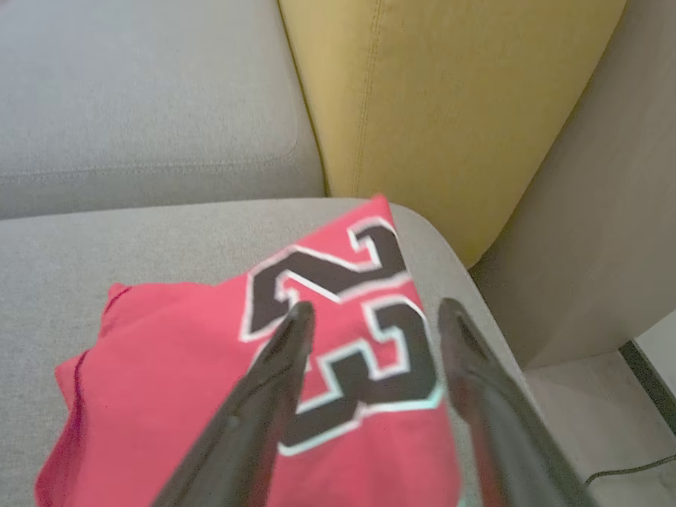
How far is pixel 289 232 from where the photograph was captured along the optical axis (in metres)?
0.356

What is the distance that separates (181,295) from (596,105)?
0.522 meters

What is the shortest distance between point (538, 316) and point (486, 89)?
0.412 m

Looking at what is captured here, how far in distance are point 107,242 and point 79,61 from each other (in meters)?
0.388

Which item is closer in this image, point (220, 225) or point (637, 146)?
point (220, 225)

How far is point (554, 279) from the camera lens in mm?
565

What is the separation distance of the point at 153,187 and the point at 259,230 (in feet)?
0.633

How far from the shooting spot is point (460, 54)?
374 millimetres

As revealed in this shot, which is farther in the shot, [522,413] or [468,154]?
[468,154]

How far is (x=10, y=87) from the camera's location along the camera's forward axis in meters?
0.508

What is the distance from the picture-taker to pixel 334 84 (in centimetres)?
46.5

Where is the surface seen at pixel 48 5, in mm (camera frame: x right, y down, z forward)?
(-520, -446, 702)

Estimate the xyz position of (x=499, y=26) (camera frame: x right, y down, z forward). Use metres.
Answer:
(0.159, -0.224, 0.359)

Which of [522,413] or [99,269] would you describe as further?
[99,269]

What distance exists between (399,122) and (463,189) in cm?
15.0

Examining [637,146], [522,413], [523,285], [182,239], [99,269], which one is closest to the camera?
[522,413]

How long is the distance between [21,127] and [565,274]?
75.8 centimetres

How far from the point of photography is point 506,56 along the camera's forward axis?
38.3cm

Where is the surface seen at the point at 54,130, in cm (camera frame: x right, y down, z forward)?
(-33.6, -14.6, 46.4)

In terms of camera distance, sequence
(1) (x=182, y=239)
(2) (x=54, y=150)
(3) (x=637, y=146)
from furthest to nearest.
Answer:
(2) (x=54, y=150) > (3) (x=637, y=146) > (1) (x=182, y=239)

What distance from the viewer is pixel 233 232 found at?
13.74 inches

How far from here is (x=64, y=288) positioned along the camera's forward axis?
28.5 centimetres

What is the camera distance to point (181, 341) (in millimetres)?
198
